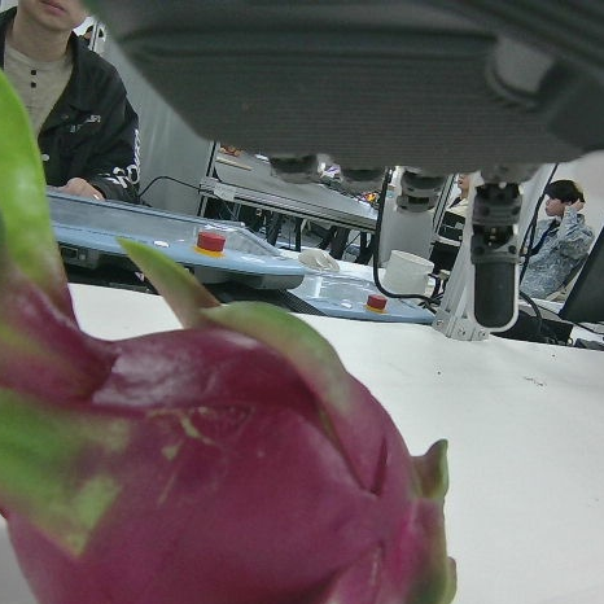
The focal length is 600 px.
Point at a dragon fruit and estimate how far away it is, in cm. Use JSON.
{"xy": [206, 507], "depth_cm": 13.4}
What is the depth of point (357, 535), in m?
0.148
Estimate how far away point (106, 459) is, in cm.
12.7
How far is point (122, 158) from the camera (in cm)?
135.5
